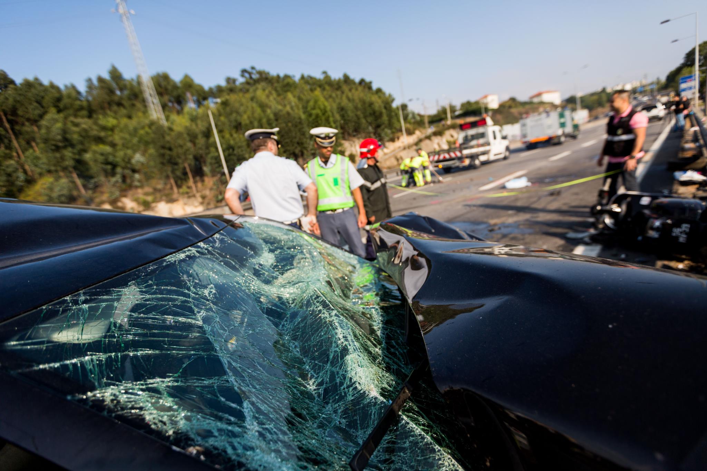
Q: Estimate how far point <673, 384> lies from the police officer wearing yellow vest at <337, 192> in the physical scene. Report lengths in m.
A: Roughly 2.841 m.
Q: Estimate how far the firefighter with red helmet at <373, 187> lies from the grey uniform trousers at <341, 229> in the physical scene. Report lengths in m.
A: Roughly 0.952 m.
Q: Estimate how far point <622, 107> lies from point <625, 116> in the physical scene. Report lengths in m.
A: Roughly 0.098 m.
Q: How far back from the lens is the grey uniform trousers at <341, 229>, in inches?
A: Roughly 153.9 in.
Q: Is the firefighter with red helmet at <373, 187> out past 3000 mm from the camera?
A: Yes.
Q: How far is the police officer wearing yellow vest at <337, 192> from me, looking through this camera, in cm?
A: Roughly 383.6 cm.
